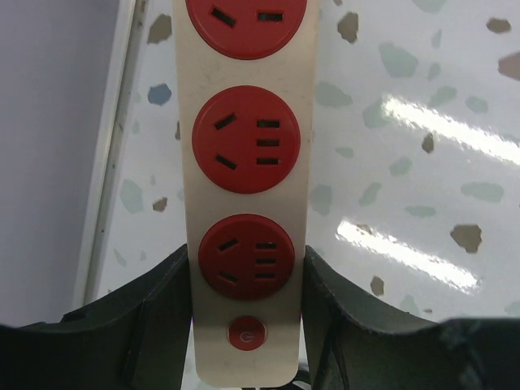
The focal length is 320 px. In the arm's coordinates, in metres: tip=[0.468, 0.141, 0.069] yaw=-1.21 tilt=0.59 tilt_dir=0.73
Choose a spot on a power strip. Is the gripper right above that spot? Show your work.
Power strip: pixel (246, 53)
Going straight down, the gripper lands at: (247, 249)
Offset right in the image ≈ 0.008 m
Offset up in the image ≈ 0.081 m
Image right, in the arm's axes = (cos(yaw), sin(yaw)) = (cos(-1.21), sin(-1.21)) = (0.353, -0.936)
Image up, in the arm's axes = (-sin(yaw), cos(yaw)) = (0.936, 0.353)
Move = offset right × image right + offset up × image up = 0.008 × (0.353, -0.936) + 0.081 × (0.936, 0.353) = (0.079, 0.021) m
Target = tip + move = (0.468, 0.141) + (0.079, 0.021) = (0.547, 0.162) m
Length of the move = √(0.079² + 0.021²) = 0.082 m
Lined up (within 0.02 m)? 0.082 ≥ 0.02, so no
